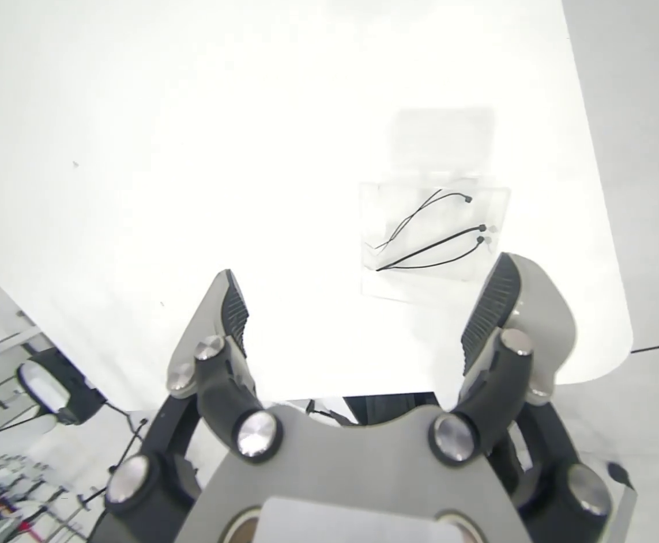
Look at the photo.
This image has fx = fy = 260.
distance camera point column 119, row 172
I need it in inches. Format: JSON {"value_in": 12.7}
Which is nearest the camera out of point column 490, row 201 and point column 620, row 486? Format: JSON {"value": "point column 490, row 201"}
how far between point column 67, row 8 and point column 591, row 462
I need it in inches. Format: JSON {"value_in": 74.4}
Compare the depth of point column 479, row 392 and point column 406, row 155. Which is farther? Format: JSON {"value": "point column 406, row 155"}
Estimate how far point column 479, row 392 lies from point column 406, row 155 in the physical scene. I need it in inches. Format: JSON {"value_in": 6.9}
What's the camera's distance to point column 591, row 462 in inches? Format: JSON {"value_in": 40.5}
